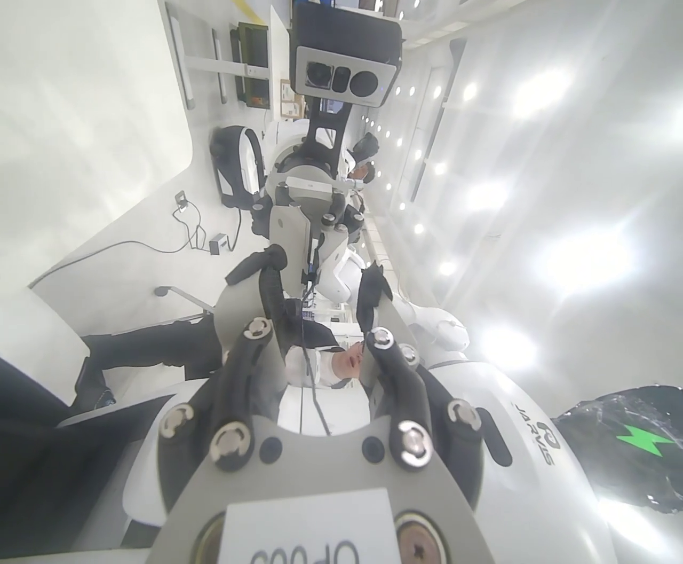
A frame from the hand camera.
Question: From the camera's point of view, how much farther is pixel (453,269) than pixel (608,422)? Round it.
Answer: about 4.6 m

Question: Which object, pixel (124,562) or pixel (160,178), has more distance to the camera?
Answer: pixel (160,178)

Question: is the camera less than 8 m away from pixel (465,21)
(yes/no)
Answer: yes

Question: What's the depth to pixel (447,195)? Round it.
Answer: about 5.2 m

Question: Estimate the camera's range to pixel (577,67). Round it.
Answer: about 3.3 m

